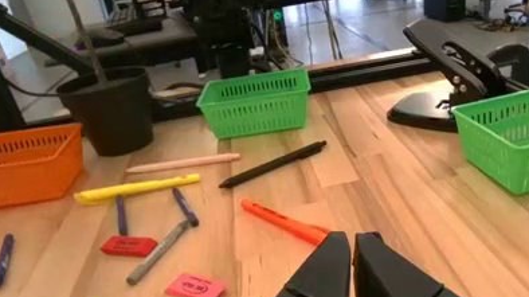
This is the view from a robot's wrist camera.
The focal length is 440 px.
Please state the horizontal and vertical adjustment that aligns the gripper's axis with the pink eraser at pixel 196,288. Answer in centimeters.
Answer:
Move 10.1 centimeters left and 14.5 centimeters down.
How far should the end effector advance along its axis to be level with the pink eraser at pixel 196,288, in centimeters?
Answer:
Approx. 18.9 centimeters.
